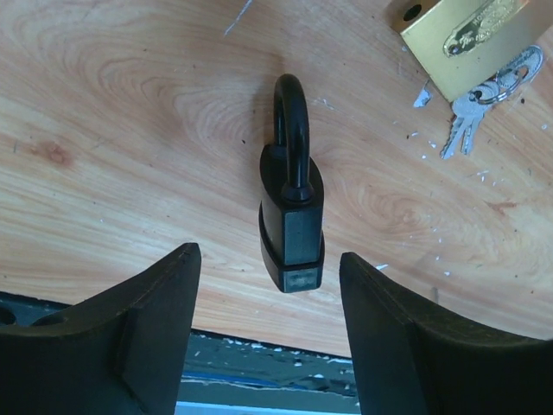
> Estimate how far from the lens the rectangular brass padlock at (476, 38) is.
14.5 centimeters
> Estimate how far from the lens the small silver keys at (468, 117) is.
18.7 centimeters
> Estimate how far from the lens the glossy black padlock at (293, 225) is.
14.7 centimeters
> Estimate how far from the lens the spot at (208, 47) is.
14.7 centimeters
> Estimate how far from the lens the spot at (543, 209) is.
25.6 centimeters
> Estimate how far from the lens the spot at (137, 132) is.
16.6 centimeters
